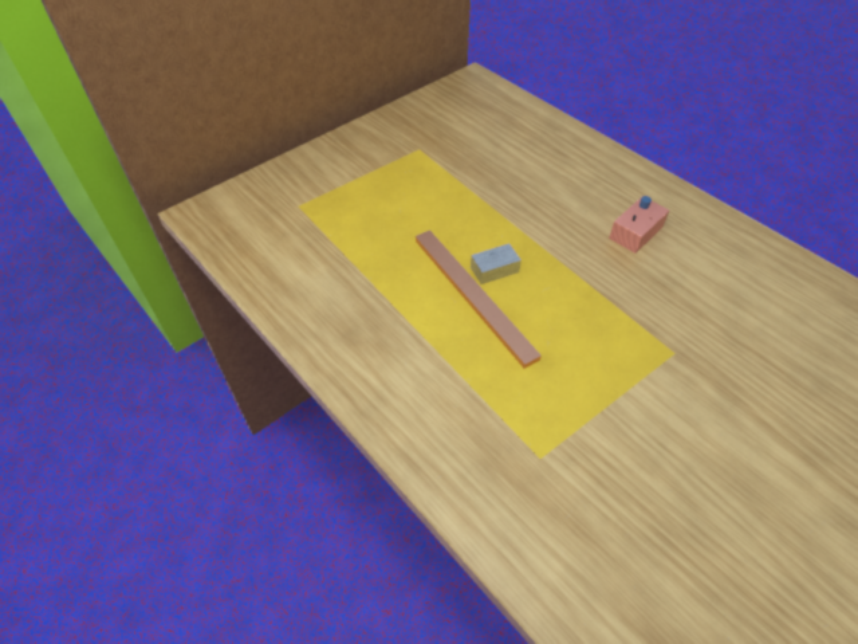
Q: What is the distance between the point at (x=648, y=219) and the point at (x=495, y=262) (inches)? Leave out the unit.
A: 10
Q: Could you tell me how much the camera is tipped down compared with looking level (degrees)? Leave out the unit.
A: 52
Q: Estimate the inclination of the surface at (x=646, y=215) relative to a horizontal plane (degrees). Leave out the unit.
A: 1
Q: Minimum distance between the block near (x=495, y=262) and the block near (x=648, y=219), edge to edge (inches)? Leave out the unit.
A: 7
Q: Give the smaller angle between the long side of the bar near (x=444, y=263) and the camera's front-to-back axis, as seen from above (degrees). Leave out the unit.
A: 31
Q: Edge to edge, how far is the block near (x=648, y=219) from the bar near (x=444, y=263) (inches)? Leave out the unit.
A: 10
